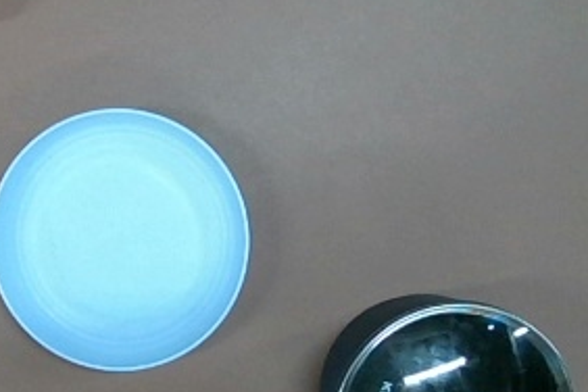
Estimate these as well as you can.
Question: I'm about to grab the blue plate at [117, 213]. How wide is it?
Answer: 19.8 cm

